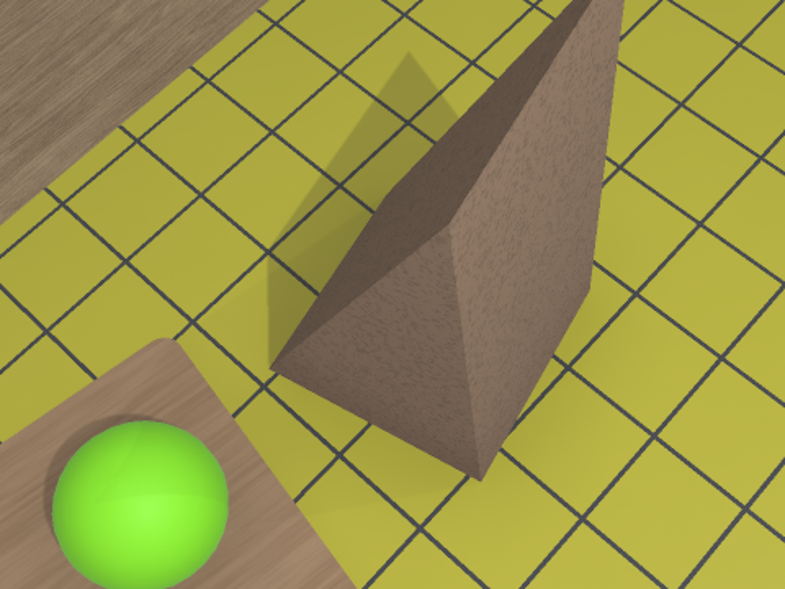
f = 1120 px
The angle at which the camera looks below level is 64 deg.
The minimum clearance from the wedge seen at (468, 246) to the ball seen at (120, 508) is 4 cm.
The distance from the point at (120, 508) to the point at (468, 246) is 16 cm.
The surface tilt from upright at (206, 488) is 26 deg.
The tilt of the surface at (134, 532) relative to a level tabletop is 36 deg.
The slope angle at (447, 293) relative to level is 90 deg.
